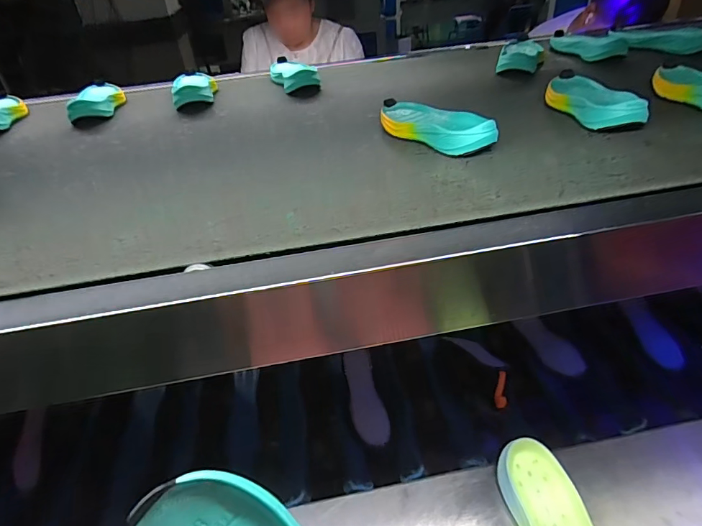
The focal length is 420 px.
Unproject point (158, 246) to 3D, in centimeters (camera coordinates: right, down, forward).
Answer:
(-19.4, -1.7, 42.4)

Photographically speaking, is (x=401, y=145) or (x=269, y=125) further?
(x=269, y=125)

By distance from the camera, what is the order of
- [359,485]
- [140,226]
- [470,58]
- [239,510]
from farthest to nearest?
[470,58]
[359,485]
[140,226]
[239,510]

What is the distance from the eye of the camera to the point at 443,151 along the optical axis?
0.54 meters

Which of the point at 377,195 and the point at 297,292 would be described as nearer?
the point at 377,195

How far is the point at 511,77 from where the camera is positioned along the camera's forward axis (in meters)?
0.81

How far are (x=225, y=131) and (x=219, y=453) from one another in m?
0.55

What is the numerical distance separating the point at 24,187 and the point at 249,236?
38.3cm

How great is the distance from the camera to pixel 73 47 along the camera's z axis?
5.175ft

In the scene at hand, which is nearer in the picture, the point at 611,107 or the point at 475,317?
the point at 611,107

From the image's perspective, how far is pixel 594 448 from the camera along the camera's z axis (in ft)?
2.09

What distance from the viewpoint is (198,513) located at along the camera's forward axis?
0.723ft

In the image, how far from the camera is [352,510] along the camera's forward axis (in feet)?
1.99

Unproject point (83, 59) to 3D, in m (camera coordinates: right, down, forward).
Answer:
(-1.043, -0.794, 1.638)

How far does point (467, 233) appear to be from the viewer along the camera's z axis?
0.39 m

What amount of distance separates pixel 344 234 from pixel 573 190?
0.812ft

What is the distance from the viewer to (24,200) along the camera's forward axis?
0.54m

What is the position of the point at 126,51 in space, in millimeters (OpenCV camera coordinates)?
(-1040, -981, 1949)

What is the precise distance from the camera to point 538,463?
1.968 feet

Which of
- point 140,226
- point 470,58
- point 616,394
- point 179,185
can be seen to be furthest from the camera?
point 470,58

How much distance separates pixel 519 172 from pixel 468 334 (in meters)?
0.50

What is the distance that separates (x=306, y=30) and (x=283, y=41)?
89mm

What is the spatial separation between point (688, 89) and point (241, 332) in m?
0.81
